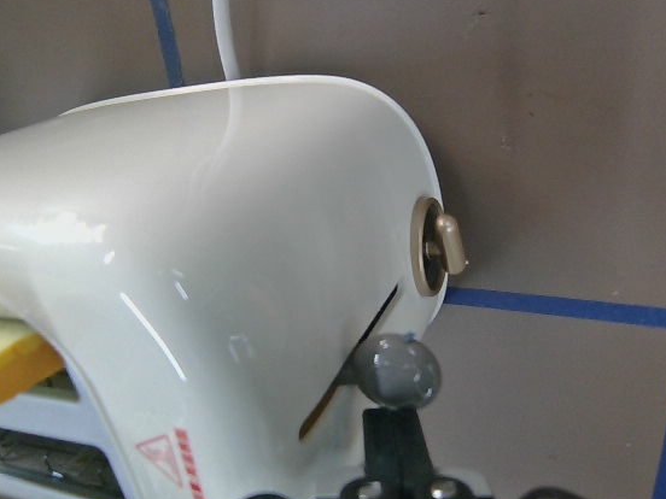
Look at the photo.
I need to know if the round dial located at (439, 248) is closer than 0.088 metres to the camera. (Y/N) N
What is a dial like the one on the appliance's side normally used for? It is turned to adjust a setting on the appliance.
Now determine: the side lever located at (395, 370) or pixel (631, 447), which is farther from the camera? pixel (631, 447)
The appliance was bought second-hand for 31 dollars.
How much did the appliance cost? 31 dollars
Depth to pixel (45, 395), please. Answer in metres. 0.159
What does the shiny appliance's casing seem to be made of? Glossy plastic
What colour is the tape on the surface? Blue
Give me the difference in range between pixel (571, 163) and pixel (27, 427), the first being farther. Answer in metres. 0.054
